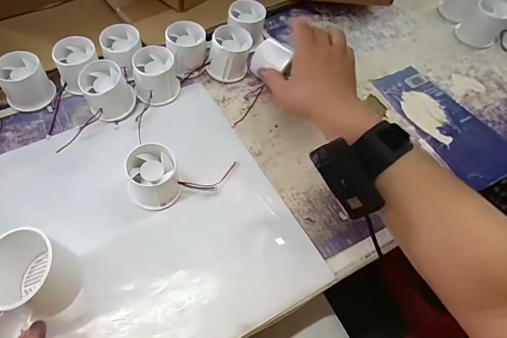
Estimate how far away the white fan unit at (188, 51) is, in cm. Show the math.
Edge pixels: (182, 20), (182, 76)
Actual size ≈ 7.5 cm
Size in pixels = 76 - 20 = 56 px
Focal length ≈ 340 px
Depth = focal length * actual size / size in pixels = 340 * 7.5 / 56 = 45.5 cm
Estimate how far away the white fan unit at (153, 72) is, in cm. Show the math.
Edge pixels: (156, 45), (156, 106)
Actual size ≈ 7.6 cm
Size in pixels = 106 - 45 = 61 px
Depth = focal length * actual size / size in pixels = 340 * 7.6 / 61 = 42.4 cm
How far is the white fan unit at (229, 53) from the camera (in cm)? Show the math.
Edge pixels: (235, 25), (223, 83)
Actual size ≈ 7.8 cm
Size in pixels = sqrt((235 - 223)^2 + (83 - 25)^2) = 59 px
Depth = focal length * actual size / size in pixels = 340 * 7.8 / 59 = 44.9 cm
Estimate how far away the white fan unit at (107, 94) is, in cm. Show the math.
Edge pixels: (92, 61), (122, 119)
Actual size ≈ 8.0 cm
Size in pixels = sqrt((122 - 92)^2 + (119 - 61)^2) = 65 px
Depth = focal length * actual size / size in pixels = 340 * 8.0 / 65 = 41.8 cm
